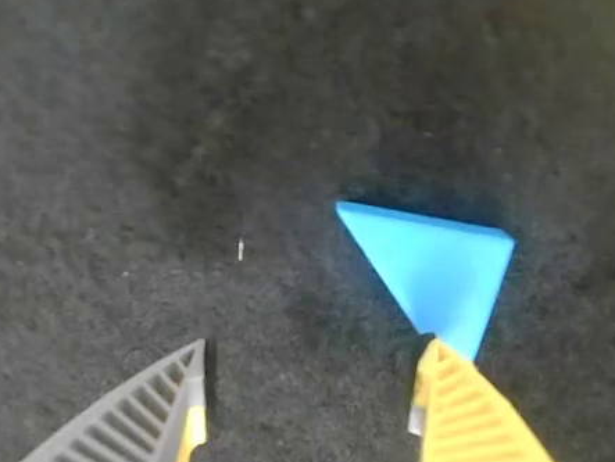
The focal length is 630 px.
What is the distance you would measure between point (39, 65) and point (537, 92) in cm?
9.7

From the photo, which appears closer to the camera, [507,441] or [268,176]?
[507,441]

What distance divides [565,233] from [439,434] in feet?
0.175

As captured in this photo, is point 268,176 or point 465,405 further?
point 268,176

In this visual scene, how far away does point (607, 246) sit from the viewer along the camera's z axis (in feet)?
0.437

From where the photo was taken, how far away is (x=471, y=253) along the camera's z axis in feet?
0.428

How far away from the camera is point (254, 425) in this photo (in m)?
0.150

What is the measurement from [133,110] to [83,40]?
0.054 ft

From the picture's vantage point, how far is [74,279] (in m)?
0.140

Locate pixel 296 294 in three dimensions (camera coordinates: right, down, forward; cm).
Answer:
(-0.2, 1.4, 13.9)

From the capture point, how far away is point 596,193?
0.426 feet

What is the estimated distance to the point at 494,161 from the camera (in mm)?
128

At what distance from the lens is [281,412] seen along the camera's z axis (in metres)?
0.148

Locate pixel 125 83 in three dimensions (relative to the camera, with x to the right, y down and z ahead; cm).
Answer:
(-3.7, -3.0, 12.6)

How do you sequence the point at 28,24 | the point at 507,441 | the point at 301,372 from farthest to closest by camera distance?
1. the point at 301,372
2. the point at 28,24
3. the point at 507,441

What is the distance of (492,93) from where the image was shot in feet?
0.408

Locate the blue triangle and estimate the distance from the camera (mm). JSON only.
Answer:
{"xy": [429, 265], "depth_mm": 132}
